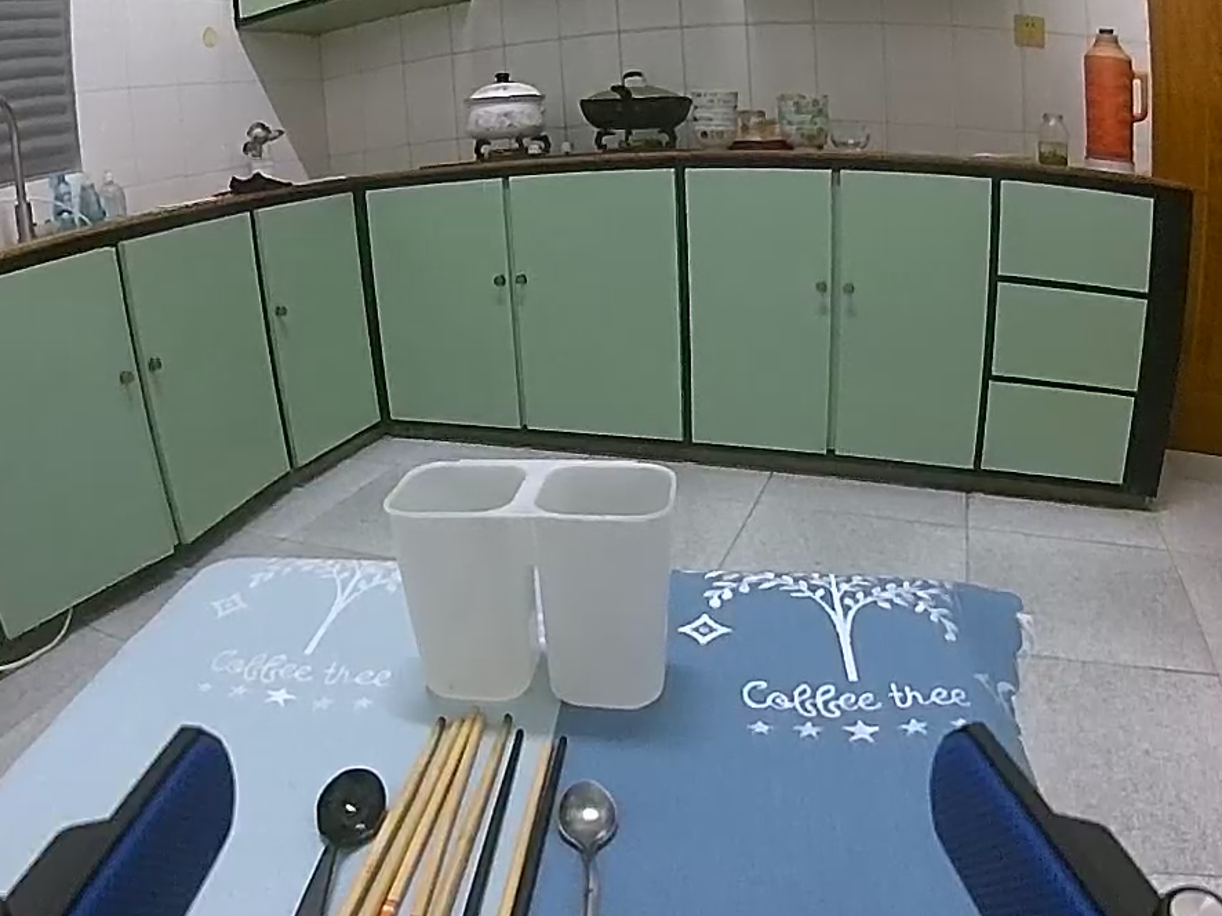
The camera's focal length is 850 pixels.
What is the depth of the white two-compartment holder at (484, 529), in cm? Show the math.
Actual size ≈ 14.3 cm
Edges: (401, 573), (668, 587)
Size in the image = √((668 - 401)² + (587 - 573)²) = 267 px
Depth = focal length × actual size / size in the image = 850 × 14.3 / 267 = 45.5 cm
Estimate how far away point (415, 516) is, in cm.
43.0
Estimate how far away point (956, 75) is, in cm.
195.7
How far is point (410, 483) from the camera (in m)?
0.477
